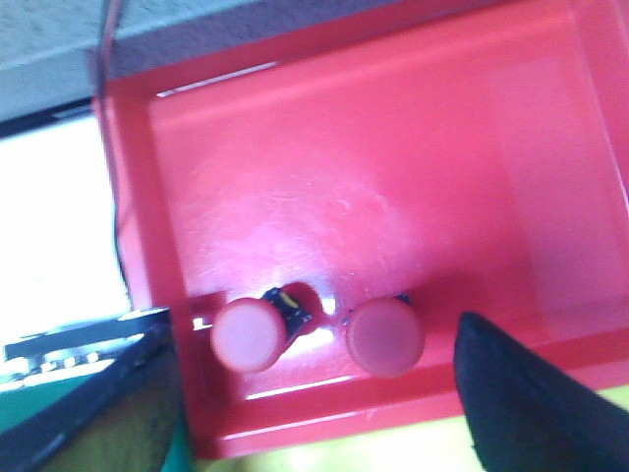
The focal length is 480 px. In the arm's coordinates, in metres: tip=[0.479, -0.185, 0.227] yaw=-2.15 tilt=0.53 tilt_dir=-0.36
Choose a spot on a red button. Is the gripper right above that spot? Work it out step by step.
Red button: pixel (385, 331)
Where the gripper would land: (353, 329)
Error right in the image ≈ 0.016 m
Error up in the image ≈ -0.002 m
Image right, in the arm's axes = (cos(yaw), sin(yaw)) = (cos(-2.15), sin(-2.15)) = (-0.547, -0.837)
Image up, in the arm's axes = (-sin(yaw), cos(yaw)) = (0.837, -0.547)
Move = error right × image right + error up × image up = 0.016 × (-0.547, -0.837) + (-0.002) × (0.837, -0.547) = (-0.010, -0.012) m
Target = tip + move = (0.479, -0.185) + (-0.010, -0.012) = (0.469, -0.197) m
Distance to move = √((-0.010)² + (-0.012)²) = 0.016 m
Lined up (within 0.02 m)? 0.016 < 0.02, so yes
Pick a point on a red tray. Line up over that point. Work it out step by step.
Red tray: pixel (439, 161)
Where the gripper would land: (353, 329)
Error right in the image ≈ 0.054 m
Error up in the image ≈ 0.101 m
Image right, in the arm's axes = (cos(yaw), sin(yaw)) = (cos(-2.15), sin(-2.15)) = (-0.547, -0.837)
Image up, in the arm's axes = (-sin(yaw), cos(yaw)) = (0.837, -0.547)
Move = error right × image right + error up × image up = 0.054 × (-0.547, -0.837) + 0.101 × (0.837, -0.547) = (0.055, -0.100) m
Target = tip + move = (0.479, -0.185) + (0.055, -0.100) = (0.534, -0.285) m
Distance to move = √(0.055² + (-0.100)²) = 0.114 m
Already lined up (within 0.02 m)? 0.114 ≥ 0.02, so no
